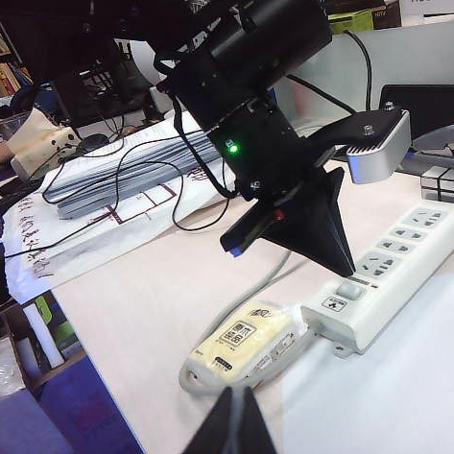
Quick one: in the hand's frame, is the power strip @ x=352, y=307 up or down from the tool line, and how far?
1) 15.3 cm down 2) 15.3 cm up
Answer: 1
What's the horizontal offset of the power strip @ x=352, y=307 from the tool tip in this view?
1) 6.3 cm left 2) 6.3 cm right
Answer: 2
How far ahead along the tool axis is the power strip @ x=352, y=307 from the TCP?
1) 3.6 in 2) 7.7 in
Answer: 2
